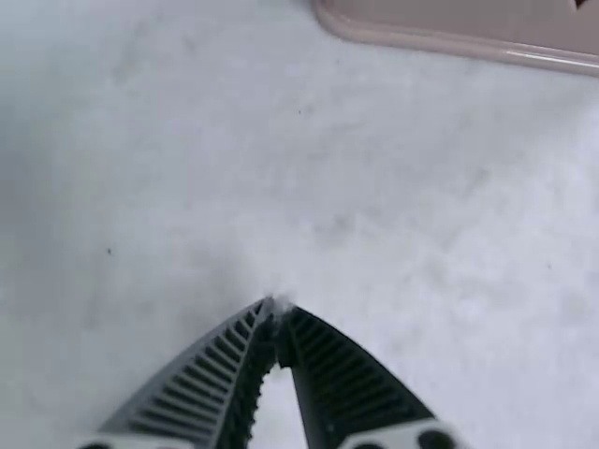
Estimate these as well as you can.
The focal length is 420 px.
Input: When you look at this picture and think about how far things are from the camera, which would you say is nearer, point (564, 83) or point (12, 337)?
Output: point (12, 337)
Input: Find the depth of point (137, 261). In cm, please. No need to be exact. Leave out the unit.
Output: 13
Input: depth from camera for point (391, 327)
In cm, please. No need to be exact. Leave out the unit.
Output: 13
